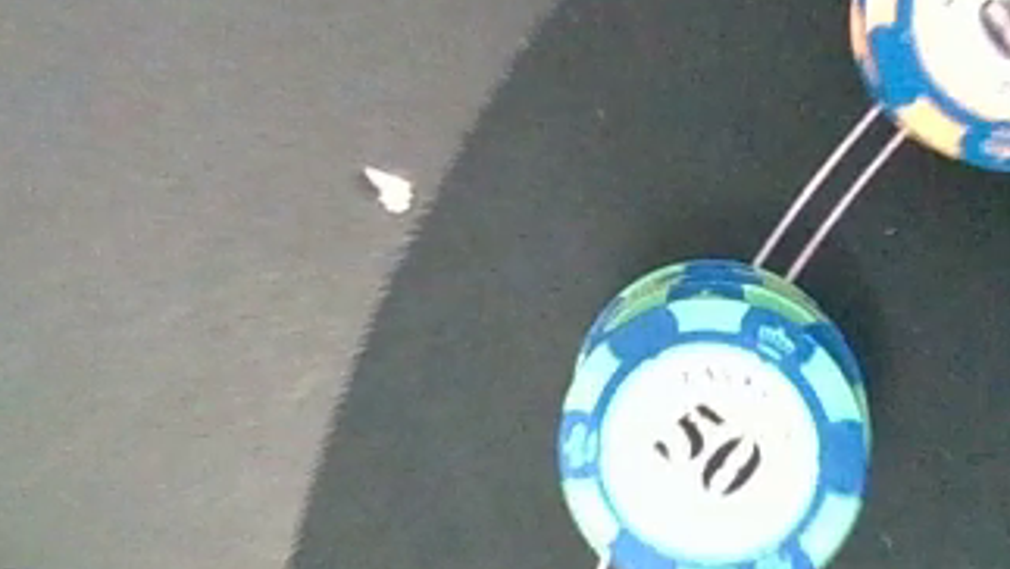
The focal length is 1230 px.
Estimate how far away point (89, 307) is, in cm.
20.3
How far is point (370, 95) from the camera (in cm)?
19.1
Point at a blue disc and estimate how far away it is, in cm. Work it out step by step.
Position in the image: (711, 454)
Endpoints: (569, 387), (865, 486)
Size in the image = sqrt((865 - 569)**2 + (486 - 387)**2) = 312 px
Physical size ~ 4.0 cm
Distance = focal length * physical size / size in the image = 1230 * 4.0 / 312 = 15.8 cm
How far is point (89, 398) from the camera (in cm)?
20.3
